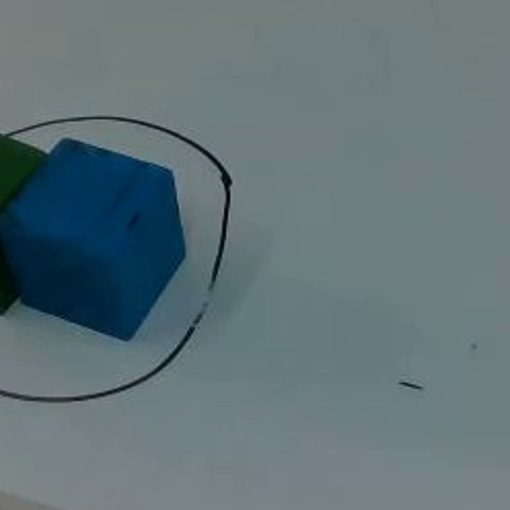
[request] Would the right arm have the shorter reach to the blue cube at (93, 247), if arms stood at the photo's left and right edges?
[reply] no
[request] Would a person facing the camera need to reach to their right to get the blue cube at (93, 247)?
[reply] yes
